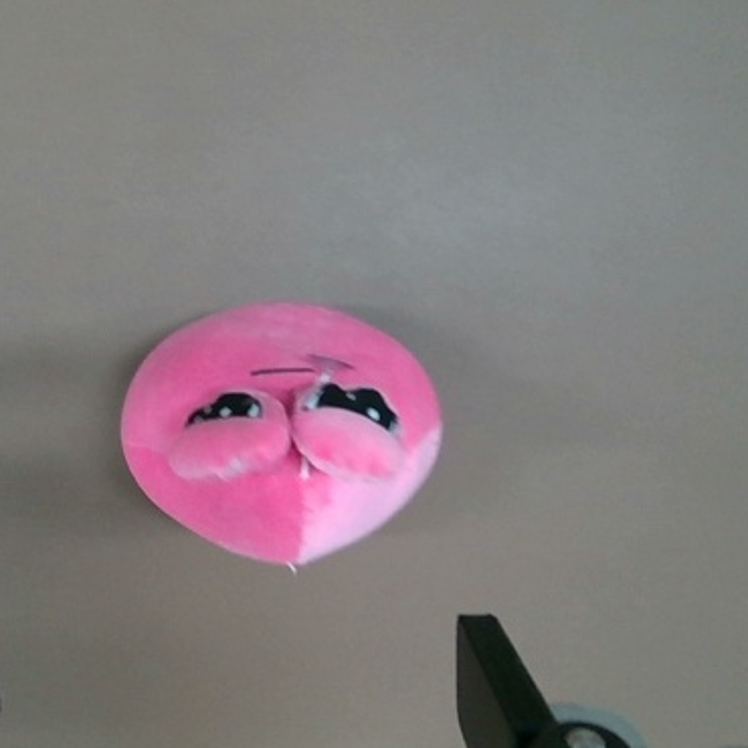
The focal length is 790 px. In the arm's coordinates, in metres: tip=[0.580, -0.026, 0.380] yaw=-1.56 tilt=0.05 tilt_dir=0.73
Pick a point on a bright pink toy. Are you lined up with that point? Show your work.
Bright pink toy: at (282, 425)
Where the gripper would land: (264, 444)
Offset right in the image ≈ 0.008 m
Offset up in the image ≈ 0.006 m
Image right, in the arm's axes = (cos(yaw), sin(yaw)) = (cos(-1.56), sin(-1.56)) = (0.011, -1.000)
Image up, in the arm's axes = (-sin(yaw), cos(yaw)) = (1.000, 0.011)
Move = offset right * image right + offset up * image up = 0.008 * (0.011, -1.000) + 0.006 * (1.000, 0.011) = (0.006, -0.008) m
Target = tip + move = (0.580, -0.026) + (0.006, -0.008) = (0.586, -0.034) m
Length of the move = sqrt(0.006^2 + (-0.008)^2) = 0.010 m
Lined up (within 0.02 m)? 0.010 < 0.02, so yes
